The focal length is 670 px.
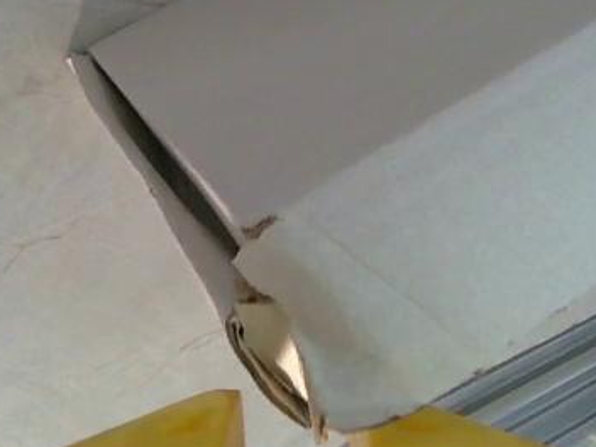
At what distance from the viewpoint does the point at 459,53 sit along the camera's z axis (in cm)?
9.6

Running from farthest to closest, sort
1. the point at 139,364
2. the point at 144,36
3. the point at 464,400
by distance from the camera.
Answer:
the point at 464,400
the point at 139,364
the point at 144,36

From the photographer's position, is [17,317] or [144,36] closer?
[144,36]

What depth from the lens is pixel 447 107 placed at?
0.279ft

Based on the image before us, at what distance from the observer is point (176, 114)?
0.12 metres

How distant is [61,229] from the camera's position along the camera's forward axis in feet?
0.67

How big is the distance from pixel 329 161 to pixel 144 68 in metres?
0.07

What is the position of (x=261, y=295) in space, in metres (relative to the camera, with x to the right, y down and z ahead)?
(-0.004, 0.008, 0.081)

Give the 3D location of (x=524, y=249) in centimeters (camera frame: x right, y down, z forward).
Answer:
(2.9, 0.3, 8.5)

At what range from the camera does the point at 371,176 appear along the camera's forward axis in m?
0.08

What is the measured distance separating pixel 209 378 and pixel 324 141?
0.19 m

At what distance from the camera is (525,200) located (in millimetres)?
86

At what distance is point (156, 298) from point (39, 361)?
0.04m

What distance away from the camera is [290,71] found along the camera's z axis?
11.2 cm

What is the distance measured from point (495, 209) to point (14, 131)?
0.486 feet

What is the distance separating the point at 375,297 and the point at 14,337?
171 mm

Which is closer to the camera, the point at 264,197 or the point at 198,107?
the point at 264,197

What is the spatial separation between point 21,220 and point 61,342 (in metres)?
0.05

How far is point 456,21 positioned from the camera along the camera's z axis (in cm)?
10.5

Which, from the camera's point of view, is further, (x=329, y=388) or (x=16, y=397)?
(x=16, y=397)

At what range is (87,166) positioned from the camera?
200 millimetres

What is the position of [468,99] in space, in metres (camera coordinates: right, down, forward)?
(0.022, -0.016, 0.085)

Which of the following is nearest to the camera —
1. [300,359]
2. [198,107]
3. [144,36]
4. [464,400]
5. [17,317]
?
[300,359]
